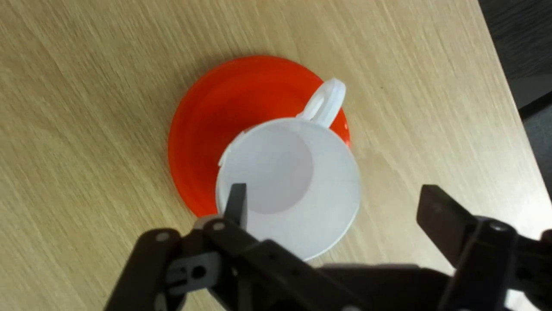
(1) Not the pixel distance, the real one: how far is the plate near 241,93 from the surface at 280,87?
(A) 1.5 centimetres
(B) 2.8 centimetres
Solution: (B)
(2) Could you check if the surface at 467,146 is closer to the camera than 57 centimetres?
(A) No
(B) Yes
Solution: (B)
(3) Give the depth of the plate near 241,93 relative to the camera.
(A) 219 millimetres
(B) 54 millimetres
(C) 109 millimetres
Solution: (A)
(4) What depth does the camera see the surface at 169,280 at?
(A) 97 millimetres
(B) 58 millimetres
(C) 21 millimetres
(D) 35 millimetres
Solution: (A)
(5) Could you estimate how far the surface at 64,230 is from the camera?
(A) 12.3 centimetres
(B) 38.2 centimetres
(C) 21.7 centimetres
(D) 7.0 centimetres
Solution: (C)
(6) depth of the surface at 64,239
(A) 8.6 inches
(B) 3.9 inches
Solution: (A)
